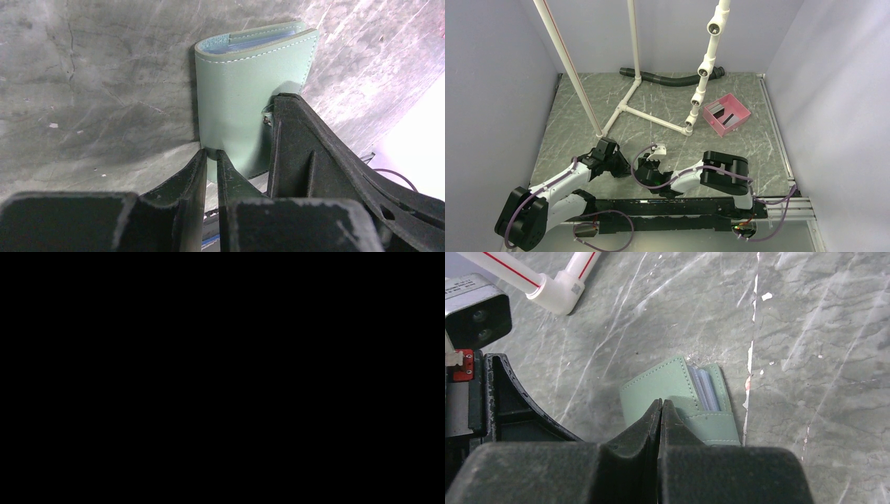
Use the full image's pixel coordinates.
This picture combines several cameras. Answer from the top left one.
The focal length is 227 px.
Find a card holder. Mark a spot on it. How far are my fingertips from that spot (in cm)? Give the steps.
Where the fingertips would meet: pixel (212, 154), depth: about 14.9 cm
Card holder: pixel (236, 99), depth: about 12.1 cm
Forward = object depth - fingertip depth = 12.1 - 14.9 = -2.8 cm
Right of the fingertips: about 1.4 cm
Down from the fingertips: about -3.2 cm
Distance = sqrt(forward^2 + right^2 + down^2) = sqrt((-2.8)^2 + 1.4^2 + (-3.2)^2) = 4.5 cm
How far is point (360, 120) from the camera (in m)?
0.374
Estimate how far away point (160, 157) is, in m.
0.151
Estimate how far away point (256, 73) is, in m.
0.117
